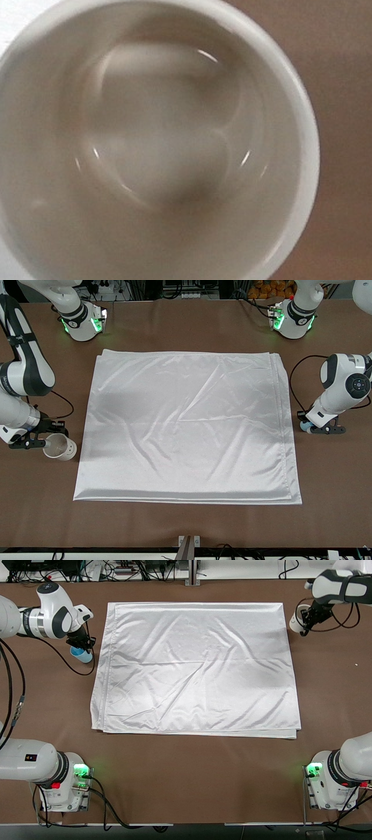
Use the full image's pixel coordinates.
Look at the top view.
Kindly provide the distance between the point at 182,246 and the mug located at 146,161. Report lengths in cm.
4.6 centimetres
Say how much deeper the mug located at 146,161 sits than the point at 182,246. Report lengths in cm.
2.9 centimetres
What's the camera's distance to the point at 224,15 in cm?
12.0 centimetres
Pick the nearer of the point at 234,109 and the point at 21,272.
The point at 234,109
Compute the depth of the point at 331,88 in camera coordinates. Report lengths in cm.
27.3 centimetres
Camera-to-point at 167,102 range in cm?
19.8 centimetres
